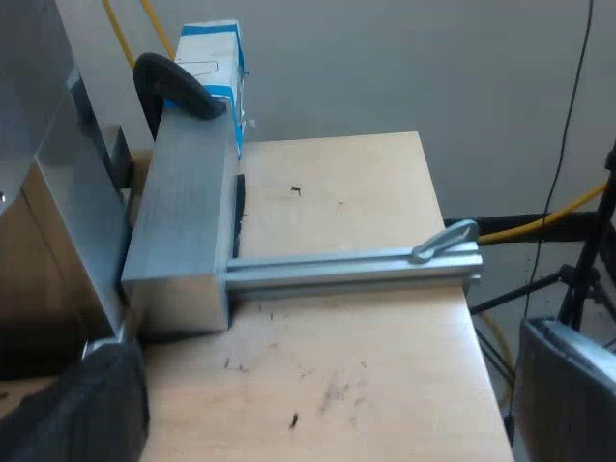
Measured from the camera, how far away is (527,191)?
4.833 feet

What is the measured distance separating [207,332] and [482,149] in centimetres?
102.2

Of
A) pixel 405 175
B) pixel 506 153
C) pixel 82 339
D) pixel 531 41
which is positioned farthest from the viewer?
pixel 506 153

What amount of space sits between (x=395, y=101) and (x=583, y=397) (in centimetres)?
126.7

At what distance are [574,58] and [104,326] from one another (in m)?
1.125

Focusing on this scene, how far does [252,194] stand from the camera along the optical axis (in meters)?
0.687

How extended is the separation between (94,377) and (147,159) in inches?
26.74

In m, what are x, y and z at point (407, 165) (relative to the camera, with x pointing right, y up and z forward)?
(0.120, 0.078, 0.710)

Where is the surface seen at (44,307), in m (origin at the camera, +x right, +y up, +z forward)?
(-0.201, -0.059, 0.457)

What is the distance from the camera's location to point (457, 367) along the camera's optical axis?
501 millimetres

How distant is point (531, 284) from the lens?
1074 millimetres

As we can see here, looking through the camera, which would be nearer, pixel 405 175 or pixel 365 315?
pixel 365 315

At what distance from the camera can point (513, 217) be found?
1524 millimetres

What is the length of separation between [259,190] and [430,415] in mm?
333

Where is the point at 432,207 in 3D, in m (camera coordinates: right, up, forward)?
(0.138, 0.026, 0.652)

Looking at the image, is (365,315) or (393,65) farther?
(393,65)

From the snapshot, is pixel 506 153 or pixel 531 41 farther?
pixel 506 153

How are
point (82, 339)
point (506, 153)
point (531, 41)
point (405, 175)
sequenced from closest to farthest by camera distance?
point (82, 339) → point (405, 175) → point (531, 41) → point (506, 153)

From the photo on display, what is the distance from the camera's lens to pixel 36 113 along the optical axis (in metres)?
0.382

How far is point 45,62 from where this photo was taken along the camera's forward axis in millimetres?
403

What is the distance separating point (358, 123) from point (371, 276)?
0.838 metres

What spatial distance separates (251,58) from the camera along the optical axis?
1235 mm

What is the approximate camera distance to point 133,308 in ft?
1.681
